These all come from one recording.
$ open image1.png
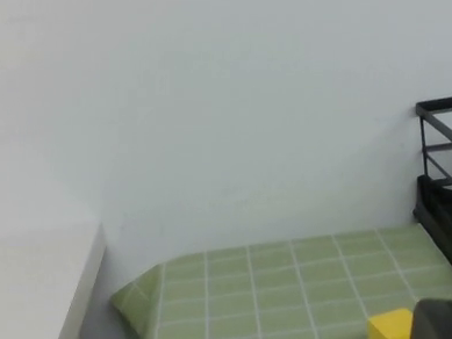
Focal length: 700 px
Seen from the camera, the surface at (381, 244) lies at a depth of 32 inches.
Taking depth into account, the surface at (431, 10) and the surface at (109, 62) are 14 inches apart.
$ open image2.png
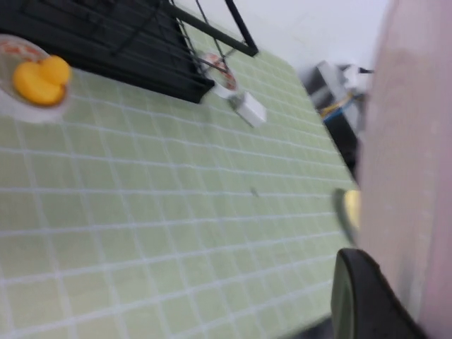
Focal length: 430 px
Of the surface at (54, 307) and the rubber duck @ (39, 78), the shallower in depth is the surface at (54, 307).
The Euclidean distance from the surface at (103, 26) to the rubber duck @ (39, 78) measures 6 inches.
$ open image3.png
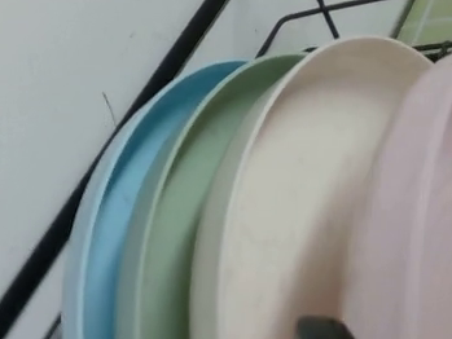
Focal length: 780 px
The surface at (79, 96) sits 15 inches from the camera.
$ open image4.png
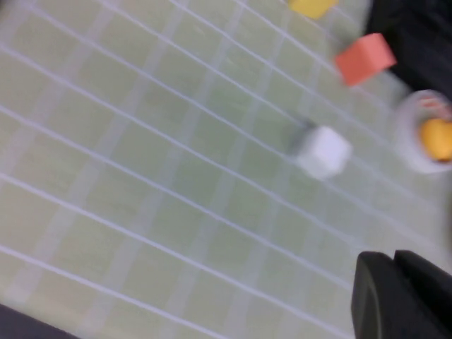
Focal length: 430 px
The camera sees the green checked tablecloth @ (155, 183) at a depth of 13 inches.
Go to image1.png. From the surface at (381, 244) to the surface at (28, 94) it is 17 inches.
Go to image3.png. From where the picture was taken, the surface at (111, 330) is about 9 inches away.
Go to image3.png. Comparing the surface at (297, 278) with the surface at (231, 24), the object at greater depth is the surface at (231, 24).
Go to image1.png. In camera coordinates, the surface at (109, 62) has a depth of 31 inches.
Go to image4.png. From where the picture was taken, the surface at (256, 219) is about 14 inches away.
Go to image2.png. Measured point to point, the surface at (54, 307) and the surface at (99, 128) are 9 inches apart.
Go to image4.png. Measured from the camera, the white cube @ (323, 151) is 15 inches away.
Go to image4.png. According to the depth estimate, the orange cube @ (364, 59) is 17 inches from the camera.
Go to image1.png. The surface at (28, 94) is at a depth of 32 inches.
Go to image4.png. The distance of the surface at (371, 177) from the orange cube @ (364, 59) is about 5 inches.
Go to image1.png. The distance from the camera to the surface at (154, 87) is 32 inches.
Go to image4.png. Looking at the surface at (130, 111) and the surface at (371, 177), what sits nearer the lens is the surface at (130, 111).
